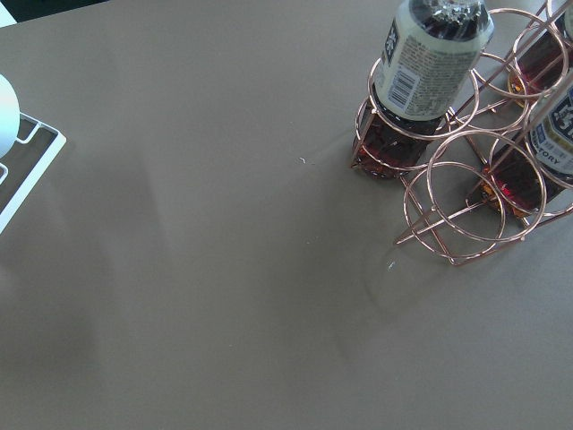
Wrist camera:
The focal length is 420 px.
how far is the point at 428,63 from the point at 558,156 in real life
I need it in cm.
12 centimetres.

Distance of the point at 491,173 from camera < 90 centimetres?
Yes.

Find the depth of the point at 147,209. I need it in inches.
16 inches.

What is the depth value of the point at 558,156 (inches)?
12 inches.

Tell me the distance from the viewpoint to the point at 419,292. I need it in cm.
39 centimetres.

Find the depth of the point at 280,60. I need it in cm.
46 centimetres.

